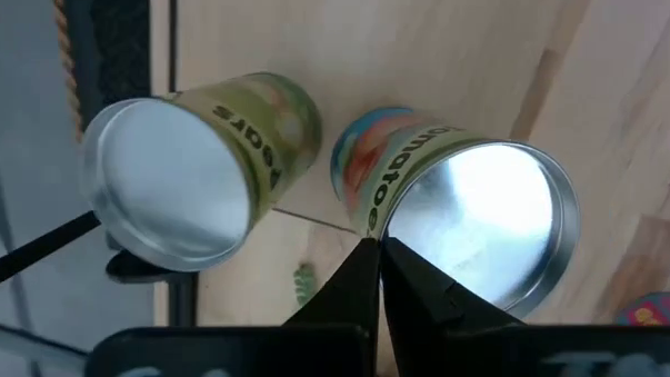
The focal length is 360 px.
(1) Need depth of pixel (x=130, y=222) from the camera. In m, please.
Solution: 0.145 m
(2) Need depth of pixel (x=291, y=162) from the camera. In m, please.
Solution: 0.164 m
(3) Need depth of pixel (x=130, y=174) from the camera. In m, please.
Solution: 0.138 m
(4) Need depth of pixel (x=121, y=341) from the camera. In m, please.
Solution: 0.035 m
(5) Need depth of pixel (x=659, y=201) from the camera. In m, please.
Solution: 0.229 m
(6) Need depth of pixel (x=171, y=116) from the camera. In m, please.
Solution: 0.122 m
